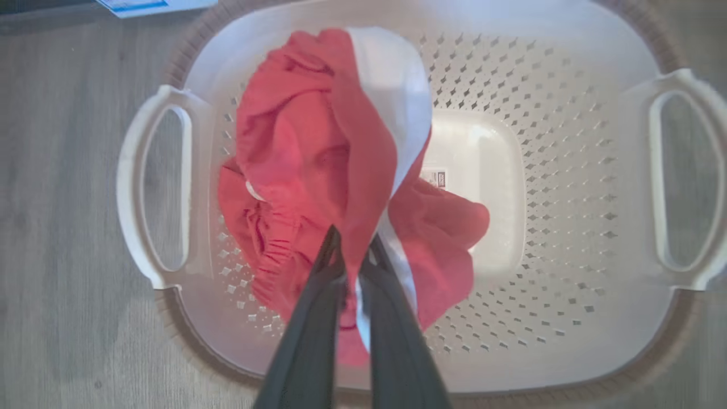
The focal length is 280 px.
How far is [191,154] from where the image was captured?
0.170 meters

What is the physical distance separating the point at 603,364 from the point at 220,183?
248mm

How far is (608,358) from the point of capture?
0.142 m

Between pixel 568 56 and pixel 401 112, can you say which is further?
pixel 568 56

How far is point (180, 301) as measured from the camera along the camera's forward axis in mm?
153

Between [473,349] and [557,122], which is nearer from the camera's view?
[473,349]

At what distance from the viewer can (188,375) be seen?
295mm

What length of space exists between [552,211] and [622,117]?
89 mm

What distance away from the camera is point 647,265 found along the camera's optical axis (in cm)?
14.9

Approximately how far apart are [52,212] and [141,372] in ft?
0.743

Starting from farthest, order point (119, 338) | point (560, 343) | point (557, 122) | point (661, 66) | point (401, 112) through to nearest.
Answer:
point (119, 338) > point (557, 122) > point (560, 343) > point (661, 66) > point (401, 112)

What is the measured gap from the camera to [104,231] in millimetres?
318

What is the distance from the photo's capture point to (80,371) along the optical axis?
30.8cm

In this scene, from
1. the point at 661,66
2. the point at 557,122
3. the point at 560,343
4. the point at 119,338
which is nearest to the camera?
the point at 661,66

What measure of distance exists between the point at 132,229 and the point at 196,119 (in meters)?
0.073

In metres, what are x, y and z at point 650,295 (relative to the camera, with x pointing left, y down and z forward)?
(-0.156, 0.055, 0.144)

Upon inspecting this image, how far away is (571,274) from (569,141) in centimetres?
10.0

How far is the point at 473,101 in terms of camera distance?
256 millimetres

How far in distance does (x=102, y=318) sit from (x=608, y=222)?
0.497 m

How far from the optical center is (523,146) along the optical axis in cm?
25.9

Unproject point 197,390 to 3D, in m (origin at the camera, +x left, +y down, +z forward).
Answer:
(0.179, 0.212, 0.293)

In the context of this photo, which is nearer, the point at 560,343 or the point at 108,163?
the point at 560,343

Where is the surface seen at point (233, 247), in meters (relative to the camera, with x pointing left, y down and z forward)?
(0.088, 0.036, 0.191)
